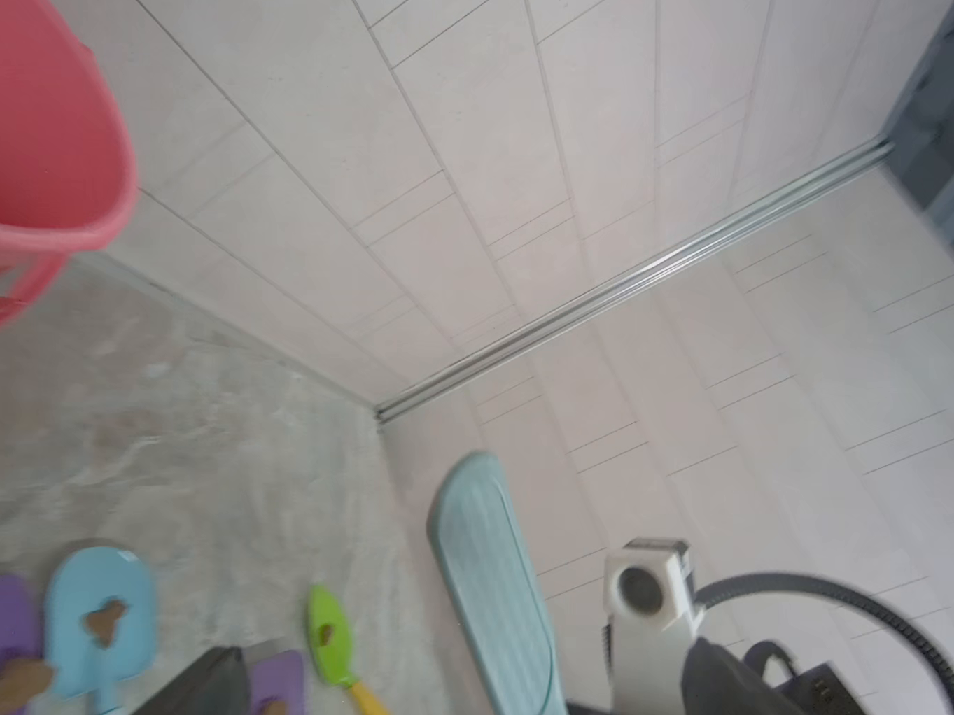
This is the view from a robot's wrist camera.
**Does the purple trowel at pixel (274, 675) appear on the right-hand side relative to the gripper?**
No.

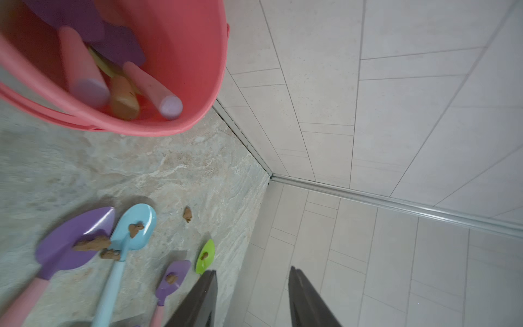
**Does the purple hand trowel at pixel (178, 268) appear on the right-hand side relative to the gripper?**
No.

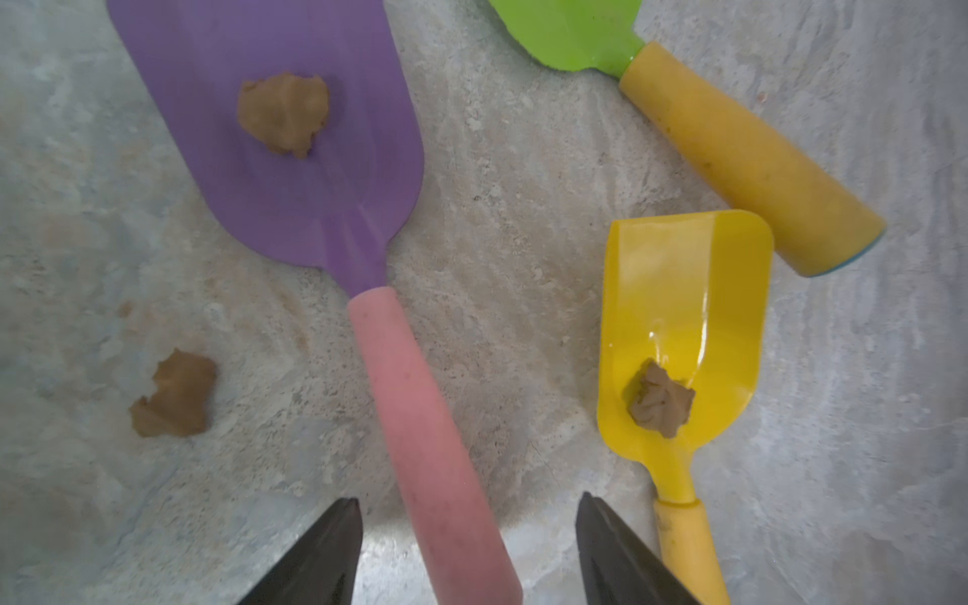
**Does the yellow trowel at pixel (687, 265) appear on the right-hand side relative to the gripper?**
Yes.

